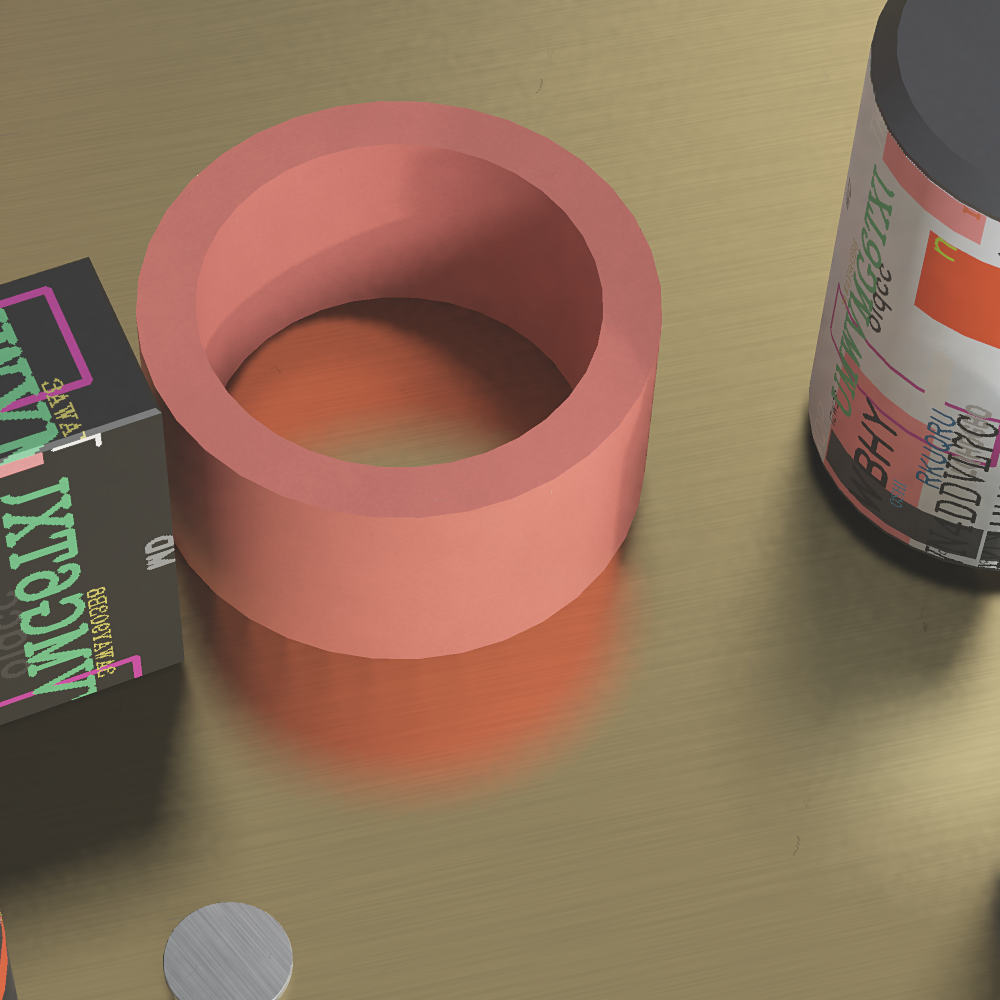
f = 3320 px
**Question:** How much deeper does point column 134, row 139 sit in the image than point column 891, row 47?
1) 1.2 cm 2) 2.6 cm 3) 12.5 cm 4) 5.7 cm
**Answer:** 3

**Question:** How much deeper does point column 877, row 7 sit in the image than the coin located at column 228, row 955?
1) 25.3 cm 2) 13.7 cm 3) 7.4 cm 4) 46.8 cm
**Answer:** 2

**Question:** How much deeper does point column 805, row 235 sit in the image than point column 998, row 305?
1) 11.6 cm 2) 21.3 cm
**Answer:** 1

